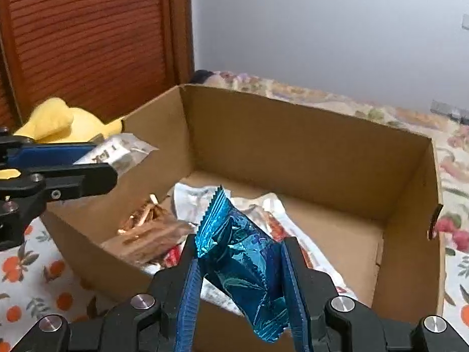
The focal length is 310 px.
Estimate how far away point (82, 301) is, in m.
0.259
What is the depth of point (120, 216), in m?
0.320
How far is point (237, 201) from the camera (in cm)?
36.4
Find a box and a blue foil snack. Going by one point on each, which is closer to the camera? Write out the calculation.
Box: pixel (356, 182), depth ≈ 33.6 cm
Blue foil snack: pixel (239, 257), depth ≈ 10.7 cm
Depths: 10.7 < 33.6
Closer to the camera: blue foil snack
